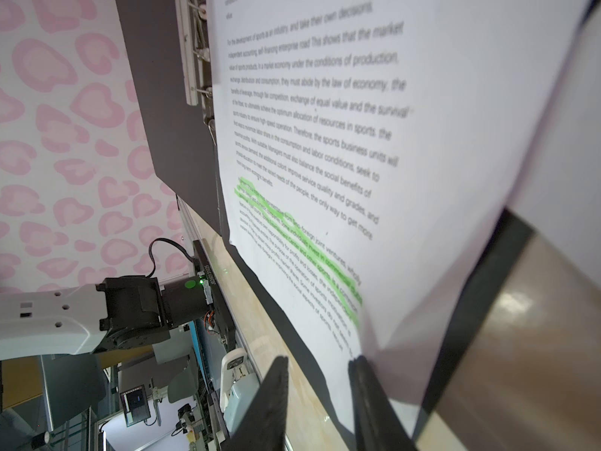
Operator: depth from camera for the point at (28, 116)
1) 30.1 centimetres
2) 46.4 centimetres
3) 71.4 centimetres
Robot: 2) 46.4 centimetres
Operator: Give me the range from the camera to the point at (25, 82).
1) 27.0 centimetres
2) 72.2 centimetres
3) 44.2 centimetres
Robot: 3) 44.2 centimetres
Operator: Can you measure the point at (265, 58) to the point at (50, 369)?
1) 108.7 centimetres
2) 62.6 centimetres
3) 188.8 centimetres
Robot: 1) 108.7 centimetres
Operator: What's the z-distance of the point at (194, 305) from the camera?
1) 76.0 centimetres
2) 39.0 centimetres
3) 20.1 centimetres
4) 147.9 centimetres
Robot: 2) 39.0 centimetres
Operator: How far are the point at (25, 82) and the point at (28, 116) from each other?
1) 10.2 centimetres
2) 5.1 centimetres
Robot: 2) 5.1 centimetres
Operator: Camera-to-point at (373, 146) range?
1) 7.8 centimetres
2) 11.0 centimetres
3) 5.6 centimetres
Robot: 1) 7.8 centimetres
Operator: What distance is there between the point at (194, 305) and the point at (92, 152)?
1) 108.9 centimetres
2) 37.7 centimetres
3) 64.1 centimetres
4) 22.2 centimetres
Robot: 2) 37.7 centimetres
